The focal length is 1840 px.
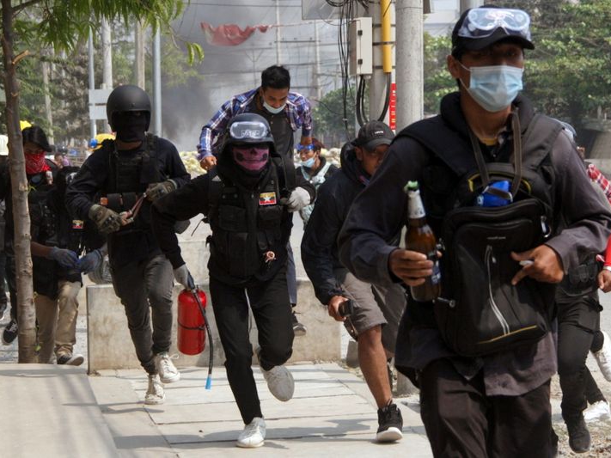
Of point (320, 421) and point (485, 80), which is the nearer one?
point (485, 80)

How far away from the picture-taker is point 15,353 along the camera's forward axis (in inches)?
654

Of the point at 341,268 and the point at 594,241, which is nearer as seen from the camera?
the point at 594,241

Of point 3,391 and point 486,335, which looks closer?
point 486,335

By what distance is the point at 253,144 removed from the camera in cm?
989

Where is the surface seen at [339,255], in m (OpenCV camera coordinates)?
(0.11, 0.08, 5.85)

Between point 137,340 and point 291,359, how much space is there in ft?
8.56

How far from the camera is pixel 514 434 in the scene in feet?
18.0

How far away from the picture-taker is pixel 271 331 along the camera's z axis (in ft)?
33.5

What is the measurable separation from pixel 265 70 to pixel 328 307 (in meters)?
3.34

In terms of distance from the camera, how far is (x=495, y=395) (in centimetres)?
539

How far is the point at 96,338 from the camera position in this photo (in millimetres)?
13820

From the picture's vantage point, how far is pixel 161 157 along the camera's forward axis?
39.3 ft

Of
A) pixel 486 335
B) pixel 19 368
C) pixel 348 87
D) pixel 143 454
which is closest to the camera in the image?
pixel 486 335

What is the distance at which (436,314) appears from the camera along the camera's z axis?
5.41 meters

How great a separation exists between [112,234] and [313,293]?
9.74 feet

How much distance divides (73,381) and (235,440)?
1.82 metres

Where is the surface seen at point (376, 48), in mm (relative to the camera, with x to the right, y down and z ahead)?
(545, -1379, 14089)

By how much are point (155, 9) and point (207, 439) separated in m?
3.27

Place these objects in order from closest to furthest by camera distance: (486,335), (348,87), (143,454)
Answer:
(486,335), (143,454), (348,87)

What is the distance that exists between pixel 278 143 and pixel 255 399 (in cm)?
358

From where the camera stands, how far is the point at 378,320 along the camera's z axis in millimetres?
10471

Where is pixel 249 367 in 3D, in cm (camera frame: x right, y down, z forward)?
(-31, 76, 1016)
